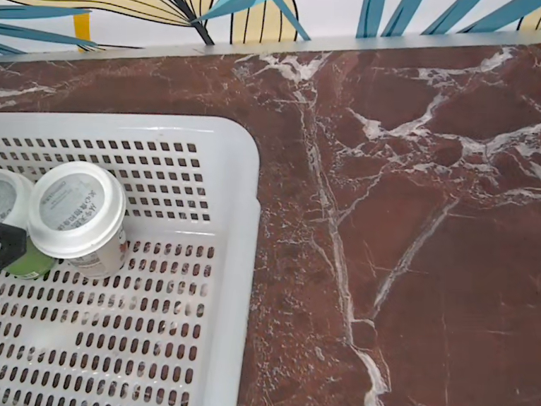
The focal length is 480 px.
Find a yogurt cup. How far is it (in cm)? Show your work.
Pixel: (78, 203)
Edges: (28, 222), (123, 218)
Span in pixels = √((123 - 28)² + (222 - 218)²) = 95 px
Physical span ≈ 7.0 cm
Depth = focal length × physical span / span in pixels = 480 × 7.0 / 95 = 35.4 cm
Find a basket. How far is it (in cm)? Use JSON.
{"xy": [73, 380], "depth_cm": 36.8}
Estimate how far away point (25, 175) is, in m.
0.409
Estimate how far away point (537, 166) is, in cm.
39.3
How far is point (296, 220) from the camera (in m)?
0.407
